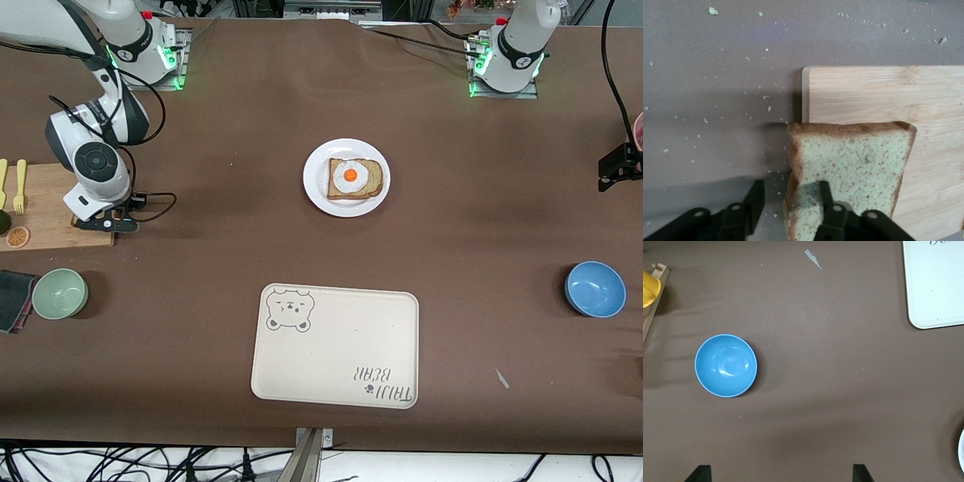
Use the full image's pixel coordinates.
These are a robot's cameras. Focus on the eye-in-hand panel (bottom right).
Question: Planning a pinch grasp: is the blue bowl at pixel (726, 364) narrower than the 3 inches finger gap?
(a) No (b) Yes
Answer: a

